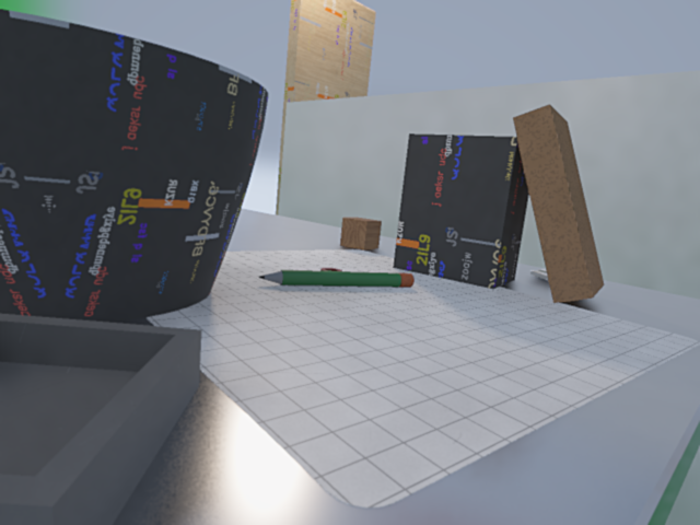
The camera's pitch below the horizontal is 10 degrees.
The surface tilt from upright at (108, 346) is 0 degrees.
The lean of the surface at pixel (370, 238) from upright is 1 degree.
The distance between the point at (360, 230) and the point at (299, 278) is 23.0 centimetres.
